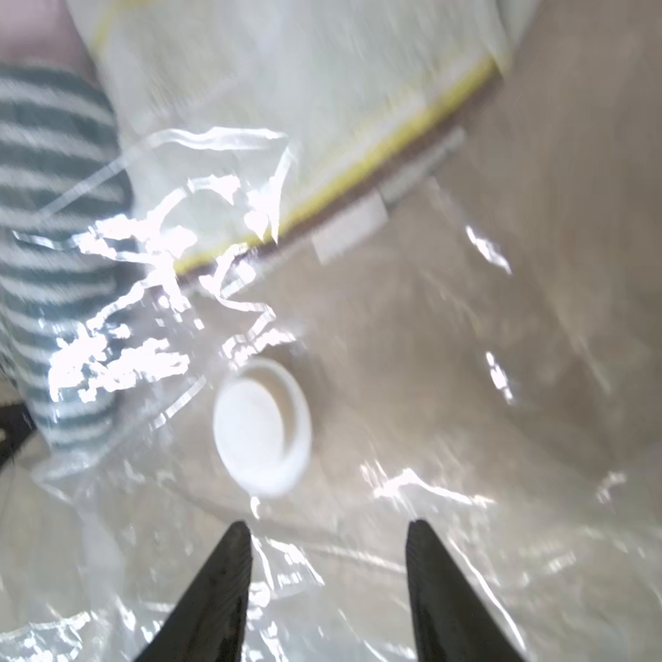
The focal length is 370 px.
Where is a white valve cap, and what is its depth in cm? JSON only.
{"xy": [262, 426], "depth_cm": 15.2}
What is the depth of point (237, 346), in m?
0.18
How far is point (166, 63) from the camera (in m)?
0.14
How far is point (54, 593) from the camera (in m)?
0.28
